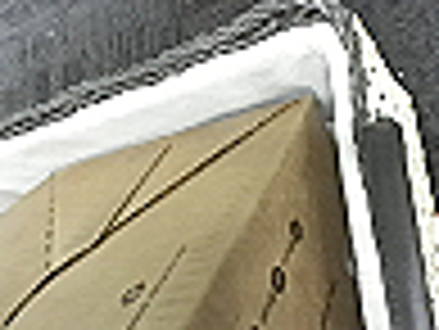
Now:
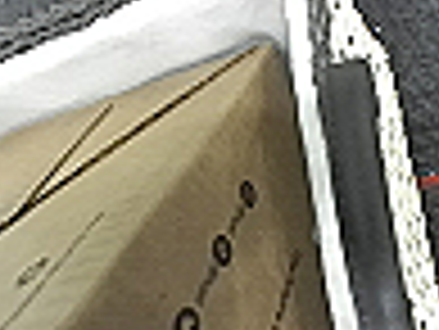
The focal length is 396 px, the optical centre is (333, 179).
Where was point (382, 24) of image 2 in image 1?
[405, 70]
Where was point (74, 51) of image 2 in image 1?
[147, 102]
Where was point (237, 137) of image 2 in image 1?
[288, 182]
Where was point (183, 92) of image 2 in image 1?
[236, 138]
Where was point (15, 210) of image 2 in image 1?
[96, 236]
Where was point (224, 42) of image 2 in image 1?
[269, 93]
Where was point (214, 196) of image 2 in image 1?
[272, 233]
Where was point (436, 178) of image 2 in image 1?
out of view
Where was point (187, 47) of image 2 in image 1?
[240, 98]
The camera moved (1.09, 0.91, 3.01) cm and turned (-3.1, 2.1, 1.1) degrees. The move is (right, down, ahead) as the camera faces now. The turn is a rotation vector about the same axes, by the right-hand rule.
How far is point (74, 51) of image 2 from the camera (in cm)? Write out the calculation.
Match in image 1: (147, 102)
Lens distortion: small
With the camera's turn undone = (147, 102) rotated by (3.1, -2.1, -1.1) degrees = (125, 82)
Shift in x = 125 − 74 = 51 px
Pixels from centre = 125 − 333 = -208 px
Depth = (focal length × move right − pixels from centre × move ahead) / shift = (396 × 1.09 − (-208) × 3.01) / 51 = (431.64 − (-626.08)) / 51 = 1057.72 / 51 = 20.7 cm
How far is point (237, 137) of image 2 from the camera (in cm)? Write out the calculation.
Match in image 1: (288, 182)
Lens distortion: small
With the camera's turn undone = (288, 182) rotated by (3.1, -2.1, -1.1) degrees = (273, 162)
Shift in x = 273 − 237 = 36 px
Pixels from centre = 273 − 333 = -60 px
Depth = (focal length × move right − pixels from centre × move ahead) / shift = (396 × 1.09 − (-60) × 3.01) / 36 = (431.64 − (-180.6)) / 36 = 612.24 / 36 = 17.0 cm
